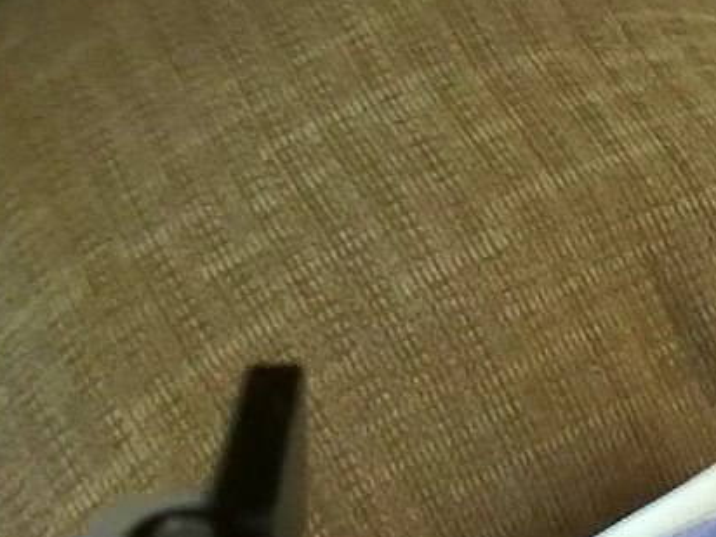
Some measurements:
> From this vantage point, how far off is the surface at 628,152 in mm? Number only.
561
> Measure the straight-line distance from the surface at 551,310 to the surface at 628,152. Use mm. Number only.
82
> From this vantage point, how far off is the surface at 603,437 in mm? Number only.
535
